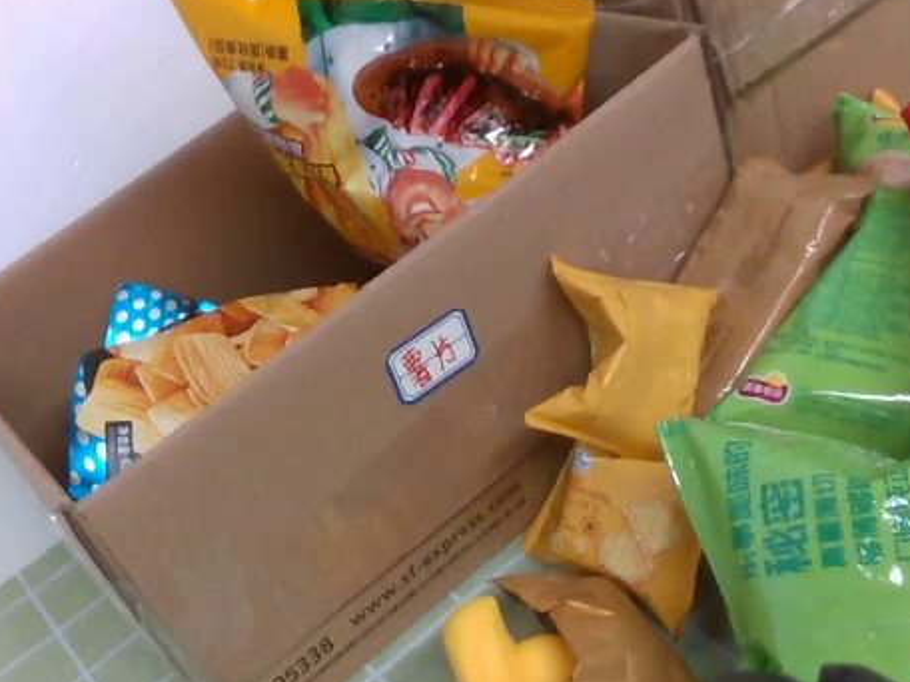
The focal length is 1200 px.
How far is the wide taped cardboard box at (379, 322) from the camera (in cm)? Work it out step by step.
True size ≈ 29.8 cm
Opposite edges: (80, 545), (706, 80)
Size in pixels = √((706 - 80)² + (545 - 80)²) = 780 px
Depth = focal length × true size / size in pixels = 1200 × 29.8 / 780 = 45.8 cm
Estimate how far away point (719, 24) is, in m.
0.504
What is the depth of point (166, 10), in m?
0.573
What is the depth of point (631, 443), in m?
0.454
